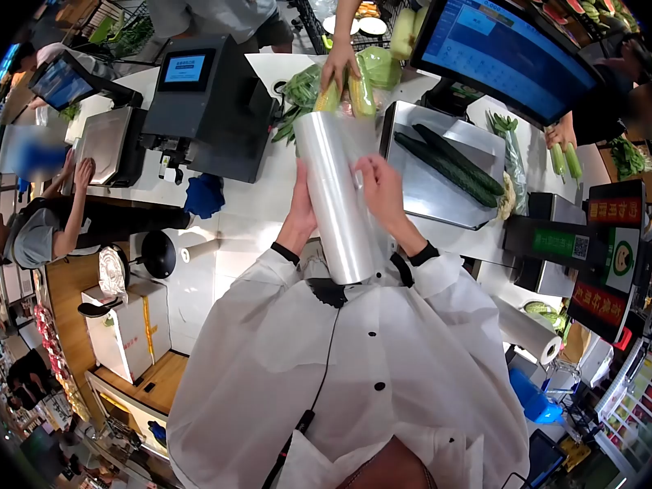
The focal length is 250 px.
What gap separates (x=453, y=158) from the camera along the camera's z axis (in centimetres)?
53.9

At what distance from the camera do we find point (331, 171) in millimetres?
420

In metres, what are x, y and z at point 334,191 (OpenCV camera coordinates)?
(0.014, -0.090, 0.421)

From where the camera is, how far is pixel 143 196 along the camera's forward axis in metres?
0.77

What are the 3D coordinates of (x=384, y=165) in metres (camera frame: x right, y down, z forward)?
(0.092, -0.126, 0.380)

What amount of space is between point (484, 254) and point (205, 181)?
979mm

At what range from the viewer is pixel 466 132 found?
1.846 feet

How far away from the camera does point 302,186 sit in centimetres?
43.5

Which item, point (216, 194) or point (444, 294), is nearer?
point (444, 294)

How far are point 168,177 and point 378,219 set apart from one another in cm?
40.5

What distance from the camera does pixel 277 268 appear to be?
0.43 metres

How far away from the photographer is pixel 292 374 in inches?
10.02

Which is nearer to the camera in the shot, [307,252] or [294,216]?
[294,216]

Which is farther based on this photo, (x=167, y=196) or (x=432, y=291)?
(x=167, y=196)

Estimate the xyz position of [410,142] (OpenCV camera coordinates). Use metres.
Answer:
(0.206, -0.252, 0.555)

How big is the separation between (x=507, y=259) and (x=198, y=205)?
1.12 metres

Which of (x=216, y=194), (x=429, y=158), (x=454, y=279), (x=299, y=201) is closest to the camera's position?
(x=454, y=279)

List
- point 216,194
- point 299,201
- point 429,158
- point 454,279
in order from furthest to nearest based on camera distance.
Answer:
point 216,194 → point 429,158 → point 299,201 → point 454,279

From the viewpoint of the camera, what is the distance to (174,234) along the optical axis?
1.57 meters

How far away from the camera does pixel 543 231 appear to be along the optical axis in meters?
0.53

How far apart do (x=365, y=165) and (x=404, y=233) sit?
5.15 inches

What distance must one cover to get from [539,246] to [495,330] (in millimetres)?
462

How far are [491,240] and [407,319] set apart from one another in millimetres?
586
